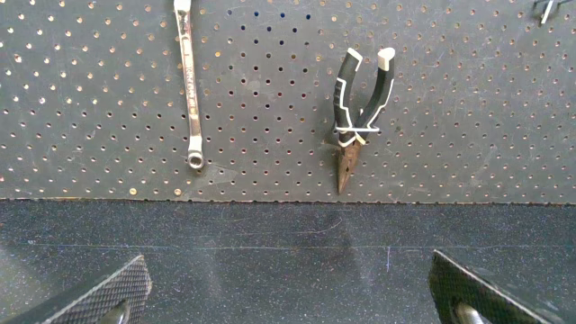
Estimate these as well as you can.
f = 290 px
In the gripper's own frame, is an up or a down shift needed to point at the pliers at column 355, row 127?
down
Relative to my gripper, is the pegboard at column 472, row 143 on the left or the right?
right
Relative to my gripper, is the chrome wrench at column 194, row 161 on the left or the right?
left
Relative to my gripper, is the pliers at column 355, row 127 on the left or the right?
right
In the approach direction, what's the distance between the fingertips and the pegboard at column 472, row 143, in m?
0.264 meters
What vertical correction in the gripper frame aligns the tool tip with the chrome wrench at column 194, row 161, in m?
0.074 meters down
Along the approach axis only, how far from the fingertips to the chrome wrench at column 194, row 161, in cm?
22.2 centimeters
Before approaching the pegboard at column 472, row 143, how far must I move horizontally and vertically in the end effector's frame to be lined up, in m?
0.212 meters right / 0.060 meters down
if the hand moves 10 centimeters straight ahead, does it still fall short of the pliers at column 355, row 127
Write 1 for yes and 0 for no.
1
